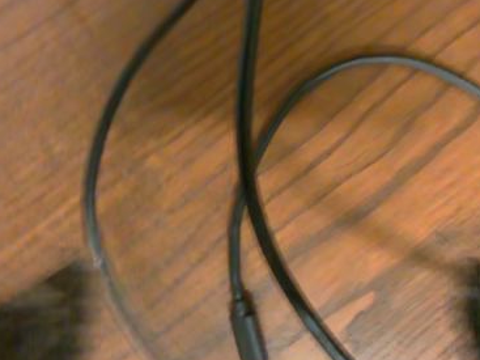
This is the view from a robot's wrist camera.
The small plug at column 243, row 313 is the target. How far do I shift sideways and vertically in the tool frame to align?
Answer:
0.9 centimeters left, 6.7 centimeters down
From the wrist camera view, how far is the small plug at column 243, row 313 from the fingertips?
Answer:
around 9.1 centimeters
